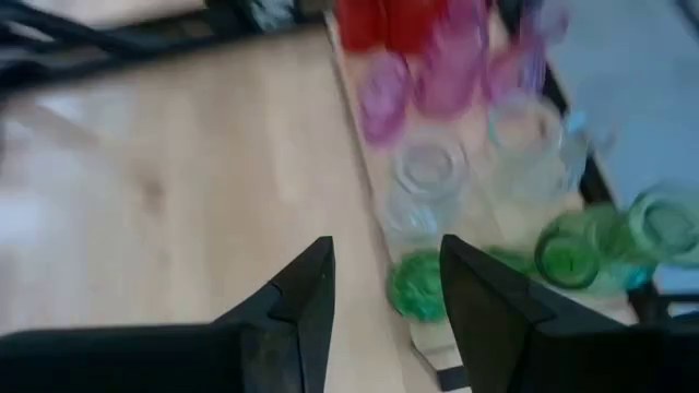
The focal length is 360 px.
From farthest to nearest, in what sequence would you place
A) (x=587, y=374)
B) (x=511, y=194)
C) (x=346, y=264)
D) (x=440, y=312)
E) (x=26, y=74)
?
(x=26, y=74)
(x=346, y=264)
(x=511, y=194)
(x=440, y=312)
(x=587, y=374)

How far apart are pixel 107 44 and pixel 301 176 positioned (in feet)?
1.027

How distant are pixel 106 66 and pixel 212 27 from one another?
0.162 m

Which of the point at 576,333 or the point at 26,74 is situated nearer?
the point at 576,333

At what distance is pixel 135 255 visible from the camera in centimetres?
41.2

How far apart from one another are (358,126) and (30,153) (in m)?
0.442

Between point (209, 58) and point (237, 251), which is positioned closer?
point (237, 251)

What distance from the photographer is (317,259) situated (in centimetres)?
8.7

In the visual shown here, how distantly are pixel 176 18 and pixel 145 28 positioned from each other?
0.143 ft

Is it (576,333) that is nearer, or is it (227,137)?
(576,333)

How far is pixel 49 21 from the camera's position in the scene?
1.376 ft

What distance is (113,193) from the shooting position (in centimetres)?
44.0

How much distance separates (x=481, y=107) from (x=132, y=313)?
1.475ft

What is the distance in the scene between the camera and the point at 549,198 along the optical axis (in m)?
0.348

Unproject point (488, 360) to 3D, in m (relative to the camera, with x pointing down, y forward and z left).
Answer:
(0.035, 0.074, -0.030)

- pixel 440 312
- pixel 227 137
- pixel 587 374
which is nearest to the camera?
pixel 587 374

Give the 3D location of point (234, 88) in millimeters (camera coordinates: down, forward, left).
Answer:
(-144, 476, 152)

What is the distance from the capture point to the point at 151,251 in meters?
0.412

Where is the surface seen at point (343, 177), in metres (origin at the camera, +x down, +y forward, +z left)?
(-0.022, 0.423, 0.004)

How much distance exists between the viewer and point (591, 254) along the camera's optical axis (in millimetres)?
218

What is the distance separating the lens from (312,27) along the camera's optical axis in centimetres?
49.8

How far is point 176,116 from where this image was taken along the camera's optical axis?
46.9 cm

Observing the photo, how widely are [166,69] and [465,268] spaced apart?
1.764ft
